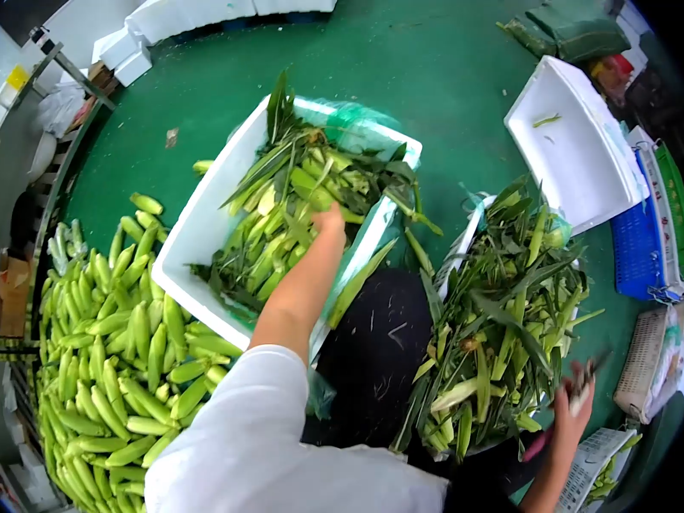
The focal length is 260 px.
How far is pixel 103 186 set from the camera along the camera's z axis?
0.98m

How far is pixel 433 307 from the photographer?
0.48m

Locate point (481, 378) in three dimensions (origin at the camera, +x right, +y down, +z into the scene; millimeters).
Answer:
(293, 248, 445)

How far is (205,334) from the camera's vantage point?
72.4 cm

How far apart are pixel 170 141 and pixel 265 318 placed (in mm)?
1133

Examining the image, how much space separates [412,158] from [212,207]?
20.47 inches

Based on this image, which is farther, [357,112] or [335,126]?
[335,126]

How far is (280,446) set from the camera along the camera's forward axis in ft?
0.49

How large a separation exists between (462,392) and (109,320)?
111.9 cm

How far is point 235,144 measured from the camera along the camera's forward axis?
1.940ft

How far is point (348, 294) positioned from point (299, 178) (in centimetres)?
39.6

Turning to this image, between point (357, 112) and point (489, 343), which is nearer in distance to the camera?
point (489, 343)

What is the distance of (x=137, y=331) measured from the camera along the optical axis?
68.5cm

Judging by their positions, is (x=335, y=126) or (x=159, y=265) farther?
(x=335, y=126)

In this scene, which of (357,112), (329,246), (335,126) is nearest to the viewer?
(329,246)

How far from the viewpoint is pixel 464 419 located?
45.4 cm

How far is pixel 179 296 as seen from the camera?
507mm

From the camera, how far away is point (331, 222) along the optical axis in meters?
0.54

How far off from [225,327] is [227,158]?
1.375 ft

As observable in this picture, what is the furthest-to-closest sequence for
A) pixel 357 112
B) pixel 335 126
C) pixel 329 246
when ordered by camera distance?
pixel 335 126 > pixel 357 112 > pixel 329 246

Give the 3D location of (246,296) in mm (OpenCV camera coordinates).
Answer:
(-291, 124, 760)

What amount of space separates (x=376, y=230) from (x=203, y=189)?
0.42 m

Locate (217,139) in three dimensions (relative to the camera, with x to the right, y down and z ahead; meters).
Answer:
(-0.530, -0.510, 0.961)
